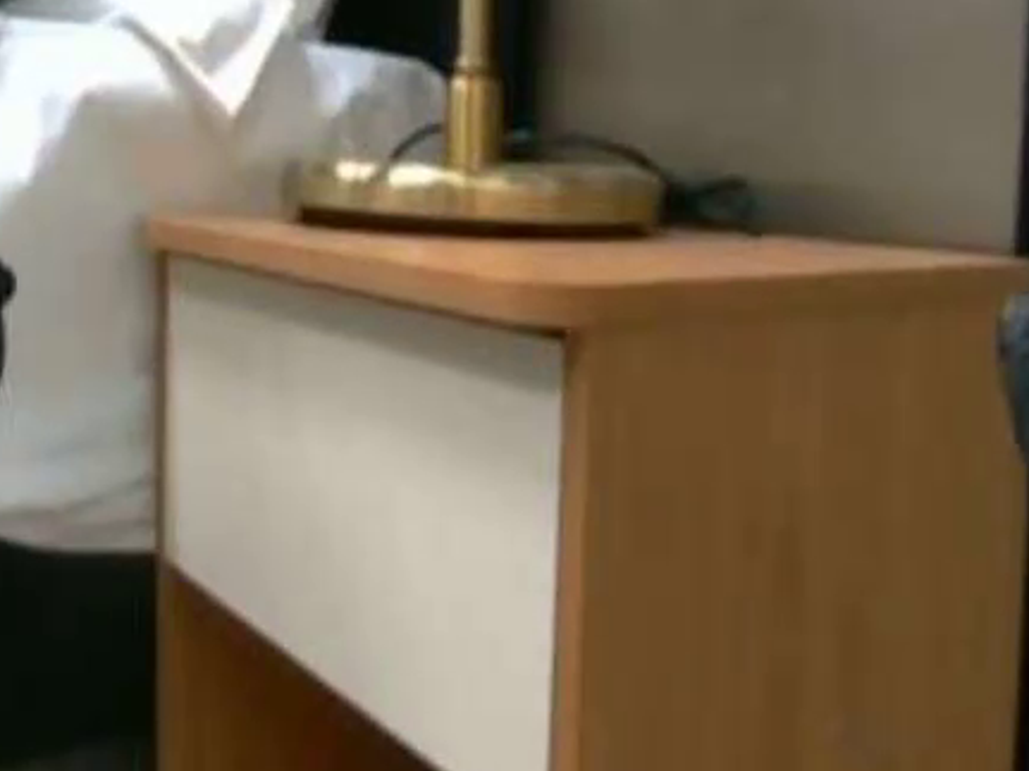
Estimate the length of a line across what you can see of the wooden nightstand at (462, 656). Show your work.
True size ≈ 48.6 cm
Opposite edges: (161, 648), (1017, 673)
Size in pixels = sqrt((1017 - 161)^2 + (673 - 648)^2) = 856 px
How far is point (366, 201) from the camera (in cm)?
61.3
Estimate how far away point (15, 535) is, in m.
0.654
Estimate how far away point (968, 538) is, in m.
0.556
